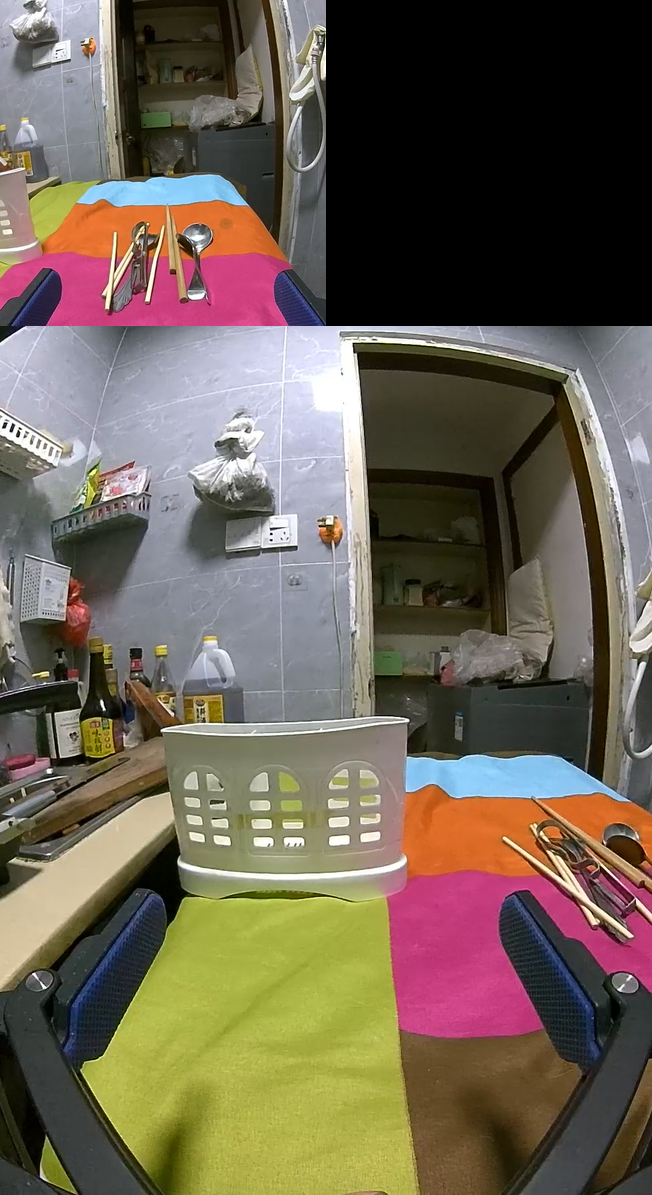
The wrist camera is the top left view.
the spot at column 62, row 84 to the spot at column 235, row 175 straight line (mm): 965
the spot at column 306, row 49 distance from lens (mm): 756
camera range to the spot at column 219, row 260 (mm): 278
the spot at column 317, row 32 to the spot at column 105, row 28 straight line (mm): 789
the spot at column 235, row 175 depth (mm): 1328
